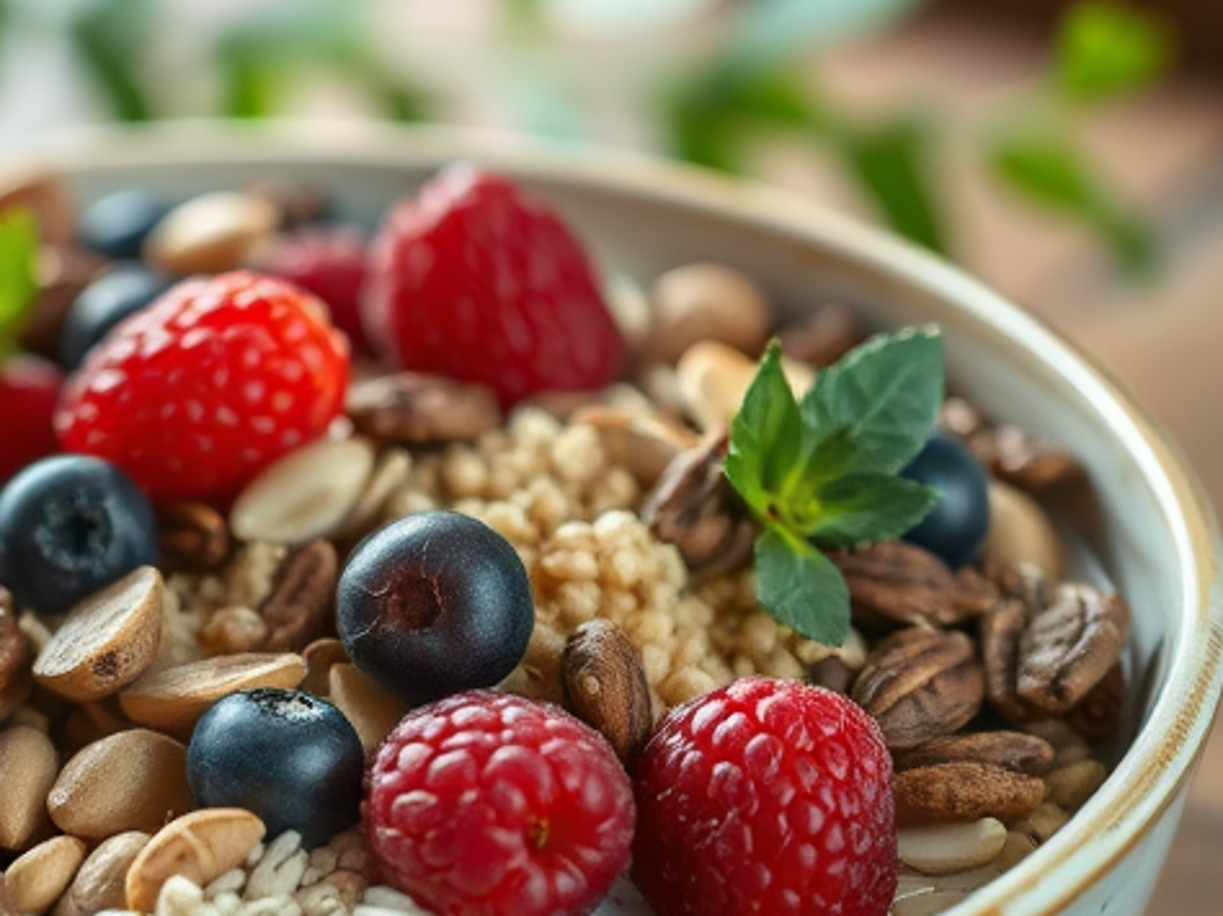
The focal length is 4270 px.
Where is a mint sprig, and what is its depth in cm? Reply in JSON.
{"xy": [834, 468], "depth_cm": 35.8}
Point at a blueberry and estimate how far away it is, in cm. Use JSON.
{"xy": [434, 607], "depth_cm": 34.8}
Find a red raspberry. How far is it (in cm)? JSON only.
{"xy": [767, 829], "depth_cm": 33.1}
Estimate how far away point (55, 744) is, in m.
0.363
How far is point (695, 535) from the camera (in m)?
0.365
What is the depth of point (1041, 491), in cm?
38.0
